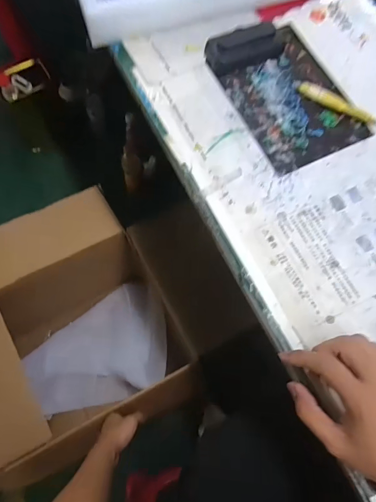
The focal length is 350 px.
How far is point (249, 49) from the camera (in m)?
0.47
